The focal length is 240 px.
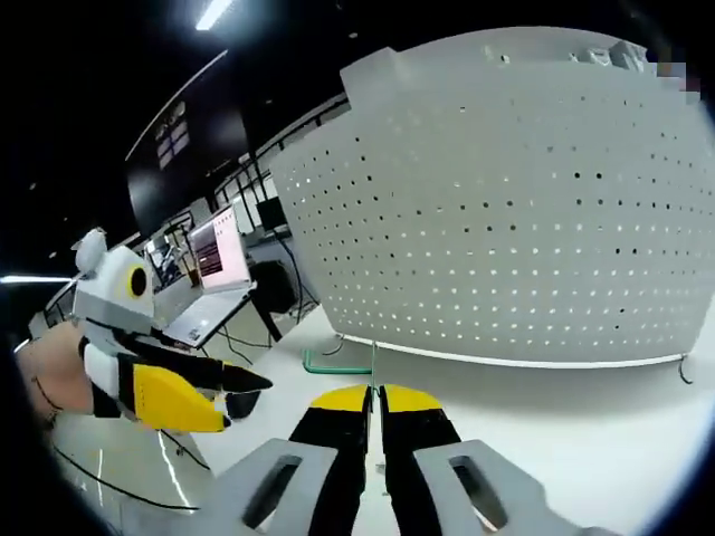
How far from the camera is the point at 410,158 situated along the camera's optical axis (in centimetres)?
23.0

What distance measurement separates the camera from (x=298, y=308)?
2.358 m

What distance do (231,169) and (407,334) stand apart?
1.702ft

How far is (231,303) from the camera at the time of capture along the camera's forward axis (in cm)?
55.8

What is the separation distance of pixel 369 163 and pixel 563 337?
1.080 ft

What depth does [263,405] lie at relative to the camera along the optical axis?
0.344m

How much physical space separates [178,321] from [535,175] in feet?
3.110

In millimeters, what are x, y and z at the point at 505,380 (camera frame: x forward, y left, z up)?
(266, -186, -147)

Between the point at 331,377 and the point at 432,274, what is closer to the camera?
the point at 432,274

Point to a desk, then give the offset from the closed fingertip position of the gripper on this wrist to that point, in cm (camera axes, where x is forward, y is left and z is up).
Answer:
(283, 389), offset (25.0, 17.5, -15.7)

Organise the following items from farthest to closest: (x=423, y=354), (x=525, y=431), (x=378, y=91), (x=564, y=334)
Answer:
(x=378, y=91), (x=423, y=354), (x=564, y=334), (x=525, y=431)

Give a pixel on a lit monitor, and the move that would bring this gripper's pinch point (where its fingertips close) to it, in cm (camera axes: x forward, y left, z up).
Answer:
[220,248], offset (48.9, 47.5, 13.5)

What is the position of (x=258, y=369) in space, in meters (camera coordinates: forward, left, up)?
(0.448, 0.249, -0.209)

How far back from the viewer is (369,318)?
1.313 feet

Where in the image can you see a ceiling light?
(212, 13)

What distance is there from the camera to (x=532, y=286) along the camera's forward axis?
0.727ft

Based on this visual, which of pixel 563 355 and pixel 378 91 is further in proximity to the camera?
pixel 378 91

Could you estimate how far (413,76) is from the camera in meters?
1.942

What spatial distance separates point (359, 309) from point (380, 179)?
22.5 cm

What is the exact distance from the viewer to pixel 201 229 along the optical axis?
645 mm
